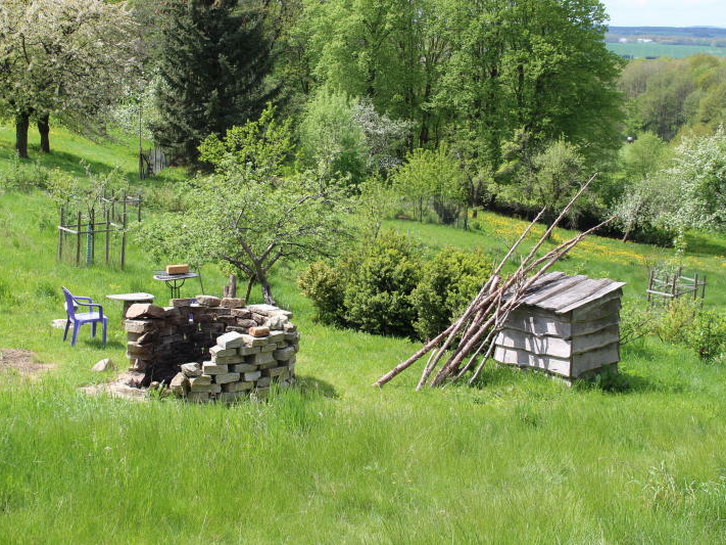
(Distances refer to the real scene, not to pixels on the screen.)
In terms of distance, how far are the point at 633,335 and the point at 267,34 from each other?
34033 mm

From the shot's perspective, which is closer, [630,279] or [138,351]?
[138,351]

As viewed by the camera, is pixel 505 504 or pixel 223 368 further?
pixel 223 368

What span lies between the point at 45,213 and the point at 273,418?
1541 cm

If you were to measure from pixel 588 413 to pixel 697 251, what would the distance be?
37.5m

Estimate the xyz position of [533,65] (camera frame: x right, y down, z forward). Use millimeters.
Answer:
(10893, -13171, 41780)

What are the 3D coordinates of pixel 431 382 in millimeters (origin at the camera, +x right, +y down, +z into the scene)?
(1054, 1698, 10095)

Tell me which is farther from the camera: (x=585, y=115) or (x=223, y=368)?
(x=585, y=115)

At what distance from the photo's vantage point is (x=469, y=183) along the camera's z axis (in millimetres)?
42340

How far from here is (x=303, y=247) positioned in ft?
54.2

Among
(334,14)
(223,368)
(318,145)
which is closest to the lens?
(223,368)

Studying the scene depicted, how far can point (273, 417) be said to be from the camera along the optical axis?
6.41 meters

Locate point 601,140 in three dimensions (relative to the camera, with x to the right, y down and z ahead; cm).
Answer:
(1683, -928, 4600)

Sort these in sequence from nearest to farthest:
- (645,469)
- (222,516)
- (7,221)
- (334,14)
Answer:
(222,516)
(645,469)
(7,221)
(334,14)

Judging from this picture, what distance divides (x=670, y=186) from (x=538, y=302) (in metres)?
36.6

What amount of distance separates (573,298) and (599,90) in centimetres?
3835

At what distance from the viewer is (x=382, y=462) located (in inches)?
230

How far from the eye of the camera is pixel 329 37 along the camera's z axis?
5126 centimetres

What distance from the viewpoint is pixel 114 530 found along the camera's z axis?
4251 mm

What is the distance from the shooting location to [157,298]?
1525 centimetres

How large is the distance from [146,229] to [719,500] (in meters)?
14.3

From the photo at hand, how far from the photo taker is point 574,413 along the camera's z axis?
7.78 m

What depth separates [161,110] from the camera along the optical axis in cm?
3582
